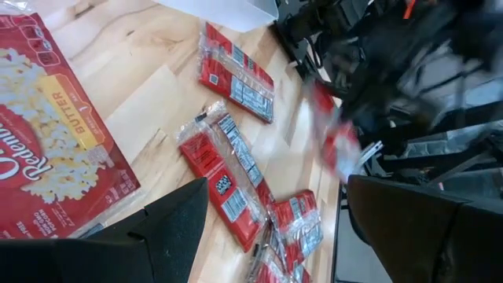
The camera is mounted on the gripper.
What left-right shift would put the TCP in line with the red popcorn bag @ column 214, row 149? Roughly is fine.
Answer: Approximately 6 centimetres to the left.
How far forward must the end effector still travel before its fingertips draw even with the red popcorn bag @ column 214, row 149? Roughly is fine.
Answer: 21 centimetres or so.
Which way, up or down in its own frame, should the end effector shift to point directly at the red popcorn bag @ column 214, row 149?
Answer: Shift down.
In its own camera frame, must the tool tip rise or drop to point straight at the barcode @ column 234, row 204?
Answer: Down in the wrist-cam view.
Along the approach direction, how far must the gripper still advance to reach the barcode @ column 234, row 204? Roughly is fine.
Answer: About 19 centimetres.
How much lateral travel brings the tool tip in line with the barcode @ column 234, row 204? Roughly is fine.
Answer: Maybe 4 centimetres to the left.
